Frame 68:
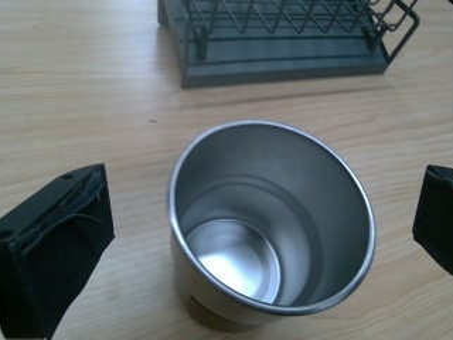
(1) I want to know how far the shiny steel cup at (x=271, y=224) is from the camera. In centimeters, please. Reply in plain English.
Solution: That's 17.6 cm.
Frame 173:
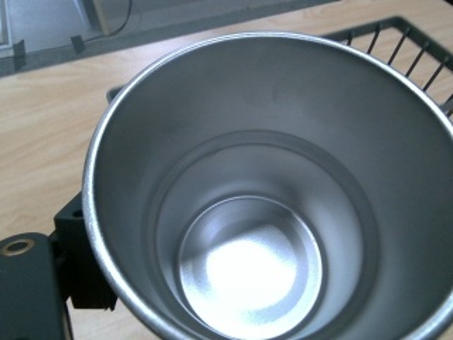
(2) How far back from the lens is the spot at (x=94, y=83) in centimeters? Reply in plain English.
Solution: I'd say 33.9 cm.
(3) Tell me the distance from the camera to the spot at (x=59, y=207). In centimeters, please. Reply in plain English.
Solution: Roughly 25.3 cm from the viewpoint.
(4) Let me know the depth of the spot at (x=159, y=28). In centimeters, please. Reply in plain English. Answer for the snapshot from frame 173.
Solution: Close to 144.7 cm.
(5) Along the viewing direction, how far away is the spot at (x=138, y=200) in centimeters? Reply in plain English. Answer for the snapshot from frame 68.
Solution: Close to 19.4 cm.
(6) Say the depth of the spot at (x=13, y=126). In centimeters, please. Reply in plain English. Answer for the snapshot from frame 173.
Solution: Roughly 30.1 cm from the viewpoint.
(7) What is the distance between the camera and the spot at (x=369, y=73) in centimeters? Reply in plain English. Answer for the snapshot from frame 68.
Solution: I'd say 32.6 cm.
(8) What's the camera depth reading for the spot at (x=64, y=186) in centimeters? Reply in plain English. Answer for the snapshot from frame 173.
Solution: Estimated at 26.5 cm.
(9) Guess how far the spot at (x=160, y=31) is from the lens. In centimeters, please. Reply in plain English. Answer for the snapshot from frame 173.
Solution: I'd say 144.2 cm.
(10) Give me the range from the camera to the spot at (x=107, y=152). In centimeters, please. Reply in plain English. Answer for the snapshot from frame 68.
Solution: Its depth is about 20.9 cm.
